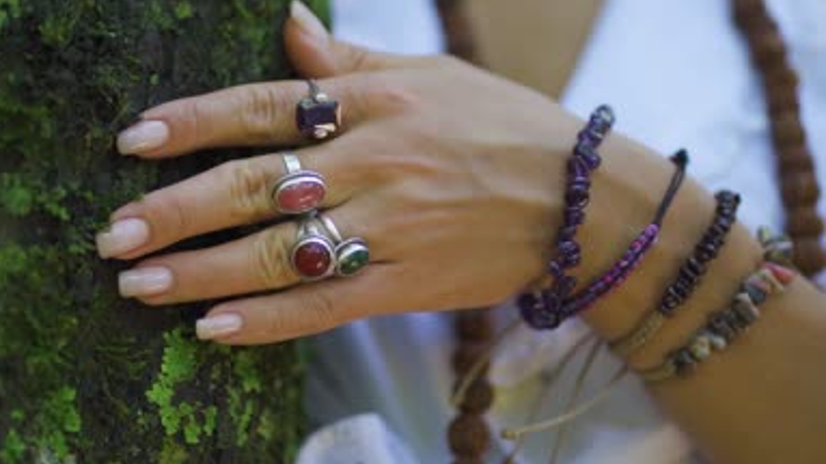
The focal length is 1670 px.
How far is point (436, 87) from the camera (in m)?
0.60
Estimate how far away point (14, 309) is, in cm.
50.9
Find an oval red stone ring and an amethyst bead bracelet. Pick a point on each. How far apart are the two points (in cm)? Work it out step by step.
Oval red stone ring: at (313, 251), depth ≈ 55.6 cm
Amethyst bead bracelet: at (572, 219), depth ≈ 59.5 cm
Offset across the image ≈ 9.3 cm
Depth offset = 59.5 − 55.6 = 3.9 cm
Distance = √(offset across the image² + depth offset²) = √(9.3² + 3.9²) = 10.1 cm
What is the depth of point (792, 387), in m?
0.62
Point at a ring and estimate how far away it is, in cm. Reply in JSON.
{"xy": [348, 251], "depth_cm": 56.4}
